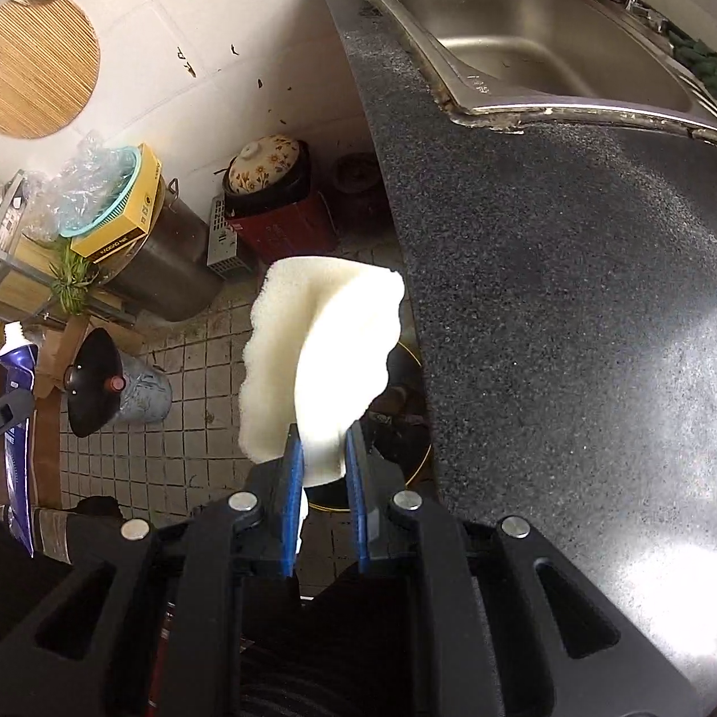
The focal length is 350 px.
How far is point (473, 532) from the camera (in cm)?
7.2
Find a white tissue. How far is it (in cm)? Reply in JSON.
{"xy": [324, 316], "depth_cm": 11.1}
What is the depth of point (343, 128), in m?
0.903
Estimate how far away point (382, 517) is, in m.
0.076
